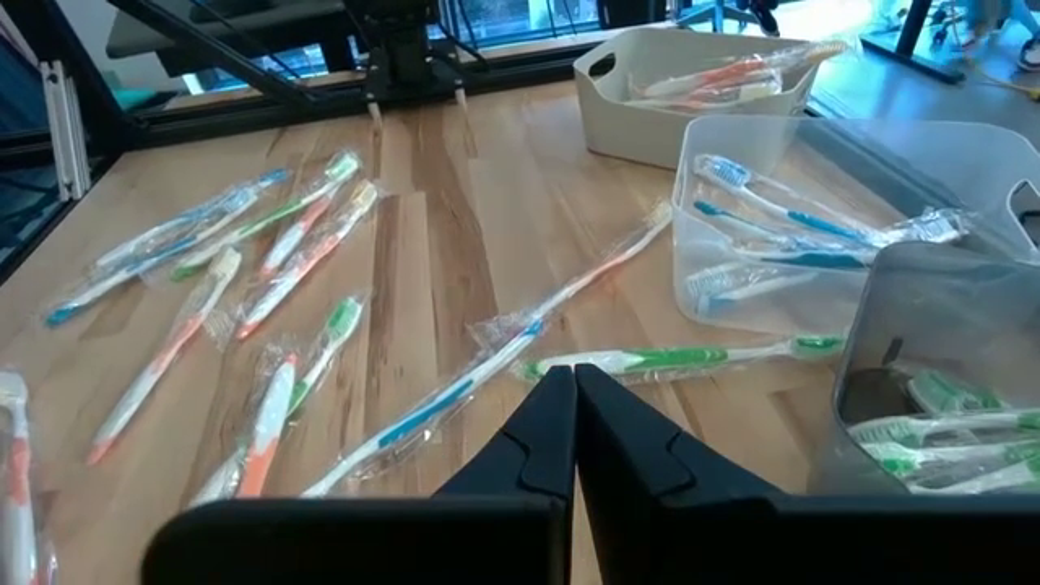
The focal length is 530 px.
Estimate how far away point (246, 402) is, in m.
0.318
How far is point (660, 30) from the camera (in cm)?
53.8
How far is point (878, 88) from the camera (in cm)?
257.3
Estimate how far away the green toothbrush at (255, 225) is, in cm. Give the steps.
Physical span ≈ 19.2 cm
Edges: (174, 279), (356, 159)
Apparent span = √((356 − 174)² + (279 − 159)²) = 218 px
Depth = focal length × physical span ÷ apparent span = 530 × 19.2 ÷ 218 = 46.7 cm
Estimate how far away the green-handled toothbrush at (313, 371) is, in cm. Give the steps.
Physical span ≈ 8.6 cm
Edges: (290, 411), (356, 299)
Apparent span = √((356 − 290)² + (411 − 299)²) = 130 px
Depth = focal length × physical span ÷ apparent span = 530 × 8.6 ÷ 130 = 35.1 cm
